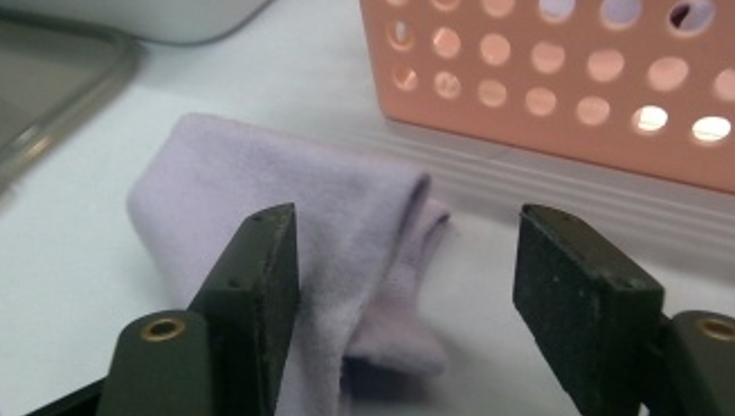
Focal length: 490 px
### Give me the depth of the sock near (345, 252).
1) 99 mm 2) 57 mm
1

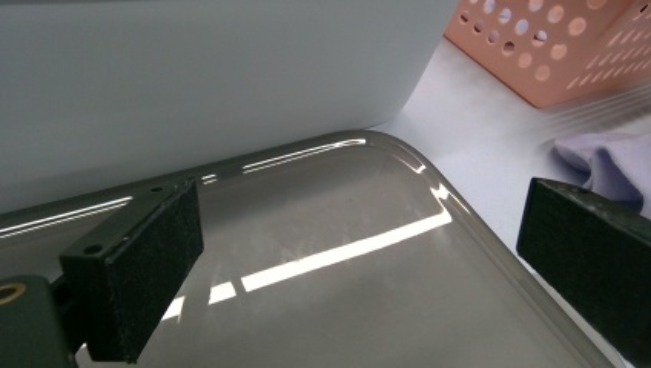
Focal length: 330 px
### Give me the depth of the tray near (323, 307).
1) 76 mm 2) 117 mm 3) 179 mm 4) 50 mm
2

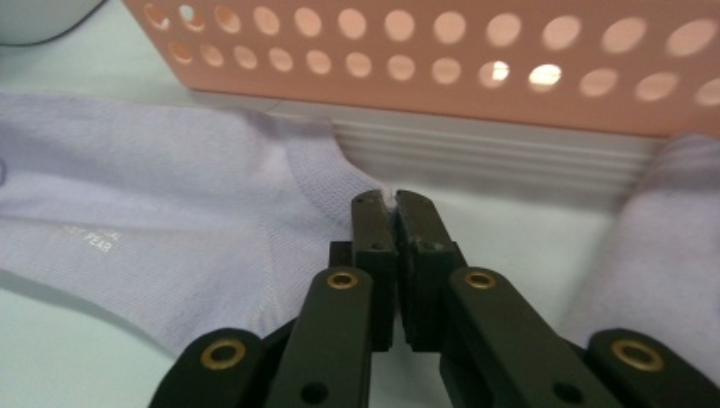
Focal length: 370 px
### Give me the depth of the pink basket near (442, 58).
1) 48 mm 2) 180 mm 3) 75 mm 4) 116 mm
4

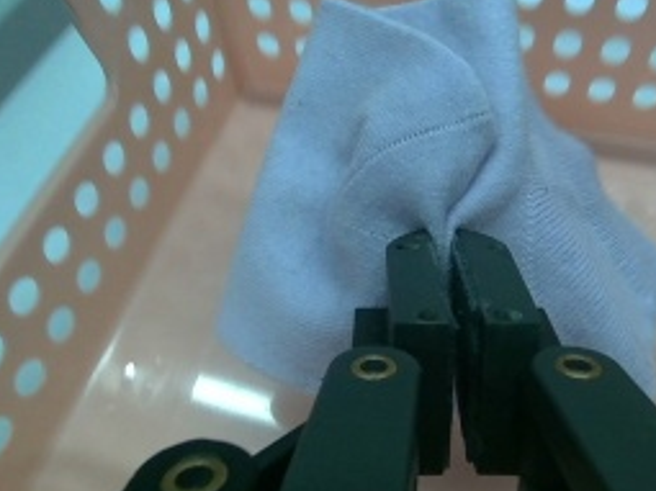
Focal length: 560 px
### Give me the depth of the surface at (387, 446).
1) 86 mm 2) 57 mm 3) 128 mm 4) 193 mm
2

